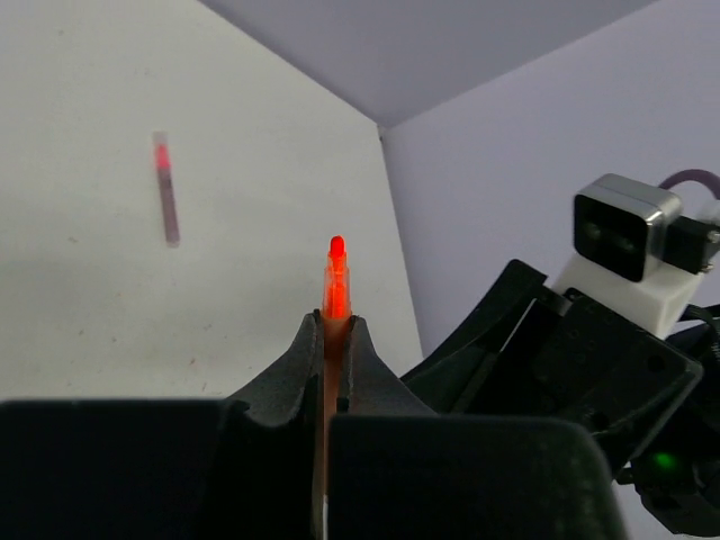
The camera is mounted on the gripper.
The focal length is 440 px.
Input: What's the distance to the point at (x=329, y=109) from the camera position?
Output: 76.3 cm
Input: Next: the point at (x=684, y=107) or the point at (x=127, y=448), which is closer to the camera?
Output: the point at (x=127, y=448)
Input: Measure how far the point at (x=626, y=170) and the point at (x=329, y=109) are from each other.
Output: 51.0 cm
Input: Report the point-to-point distance between the point at (x=684, y=107) and the point at (x=262, y=24).
Output: 66.1 cm
